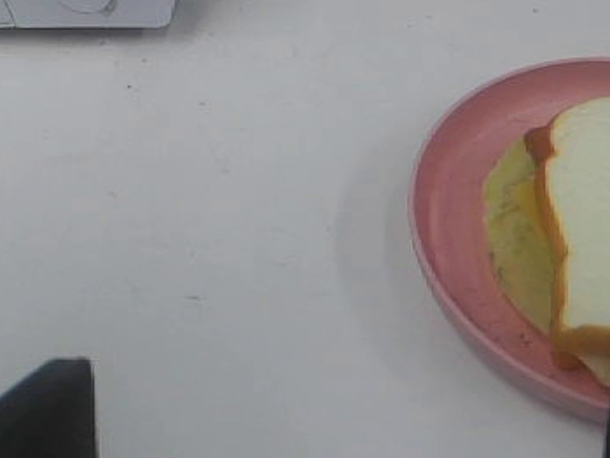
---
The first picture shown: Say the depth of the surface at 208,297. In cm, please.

Roughly 41.5 cm

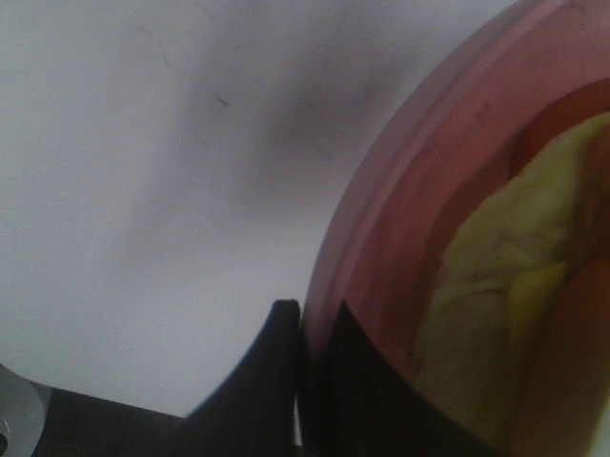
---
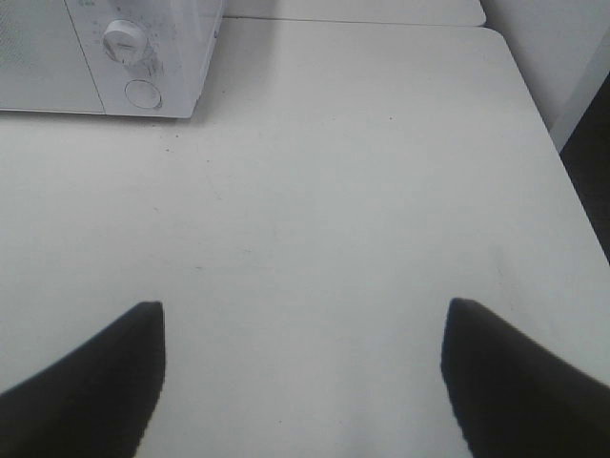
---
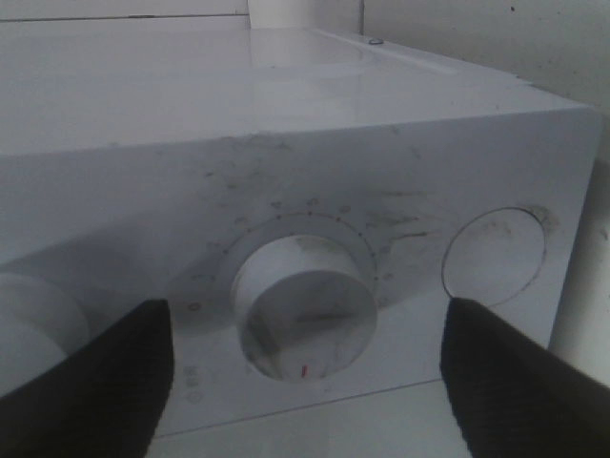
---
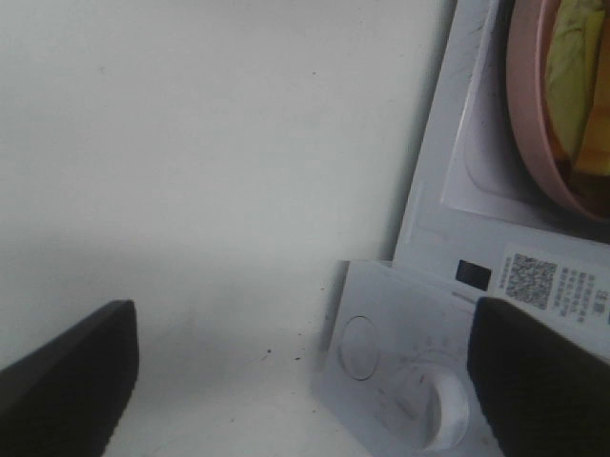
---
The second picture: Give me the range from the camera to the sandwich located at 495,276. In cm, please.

Roughly 13.3 cm

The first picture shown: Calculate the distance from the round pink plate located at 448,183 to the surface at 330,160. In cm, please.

Roughly 6.6 cm

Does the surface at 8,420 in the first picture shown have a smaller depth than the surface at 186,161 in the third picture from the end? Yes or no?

Yes

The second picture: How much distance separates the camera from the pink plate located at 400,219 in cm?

Roughly 12.5 cm

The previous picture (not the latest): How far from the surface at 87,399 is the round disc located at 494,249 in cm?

Roughly 11.7 cm

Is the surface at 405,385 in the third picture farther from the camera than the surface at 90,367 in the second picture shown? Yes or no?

Yes

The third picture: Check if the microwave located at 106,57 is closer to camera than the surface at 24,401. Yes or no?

No

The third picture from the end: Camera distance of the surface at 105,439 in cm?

Roughly 8.6 cm

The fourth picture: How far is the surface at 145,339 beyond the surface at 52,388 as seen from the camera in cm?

Roughly 2.4 cm

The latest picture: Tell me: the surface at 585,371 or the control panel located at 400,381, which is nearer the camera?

The surface at 585,371

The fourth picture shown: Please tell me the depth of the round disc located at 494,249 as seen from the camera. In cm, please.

Roughly 14.6 cm

